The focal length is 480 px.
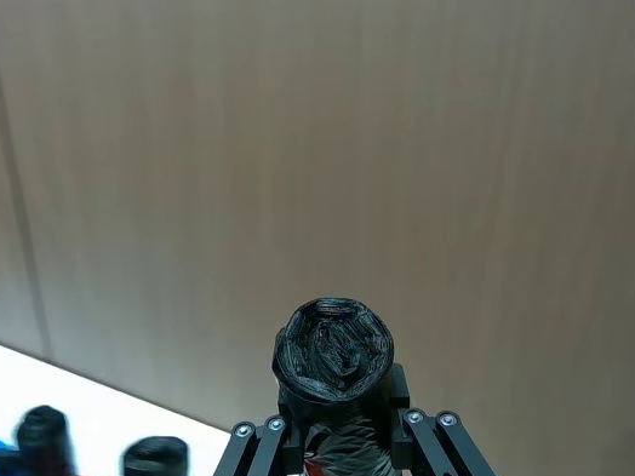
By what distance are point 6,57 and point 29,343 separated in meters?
0.384

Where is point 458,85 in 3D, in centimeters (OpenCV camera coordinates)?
(10.2, -11.0, 33.9)

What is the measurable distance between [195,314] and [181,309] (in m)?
0.020

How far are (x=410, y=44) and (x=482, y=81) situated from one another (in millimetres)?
60

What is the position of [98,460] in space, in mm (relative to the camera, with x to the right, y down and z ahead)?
(-239, 244, 527)

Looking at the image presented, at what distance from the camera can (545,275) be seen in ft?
1.164

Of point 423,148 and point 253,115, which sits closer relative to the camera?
point 423,148

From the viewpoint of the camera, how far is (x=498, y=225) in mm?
358

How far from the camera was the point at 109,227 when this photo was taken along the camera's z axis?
539mm

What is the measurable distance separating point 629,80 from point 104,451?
605 mm

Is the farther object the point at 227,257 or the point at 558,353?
the point at 227,257

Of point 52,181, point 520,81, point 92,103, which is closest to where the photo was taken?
point 520,81

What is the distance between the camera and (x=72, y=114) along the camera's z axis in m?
0.509

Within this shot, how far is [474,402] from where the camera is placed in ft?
1.367

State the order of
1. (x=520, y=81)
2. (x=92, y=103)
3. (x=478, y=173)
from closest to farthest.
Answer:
(x=520, y=81), (x=478, y=173), (x=92, y=103)

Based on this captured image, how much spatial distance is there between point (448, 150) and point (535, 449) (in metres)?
0.269

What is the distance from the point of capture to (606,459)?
0.381 m

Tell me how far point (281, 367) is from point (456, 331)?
0.294 meters

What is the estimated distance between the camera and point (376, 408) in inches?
5.35

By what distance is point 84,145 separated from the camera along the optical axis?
51.7 cm

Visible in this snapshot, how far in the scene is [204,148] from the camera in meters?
0.452

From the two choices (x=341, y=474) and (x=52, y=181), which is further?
(x=52, y=181)

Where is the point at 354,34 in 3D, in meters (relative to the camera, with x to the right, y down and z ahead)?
(0.028, -0.155, 0.359)
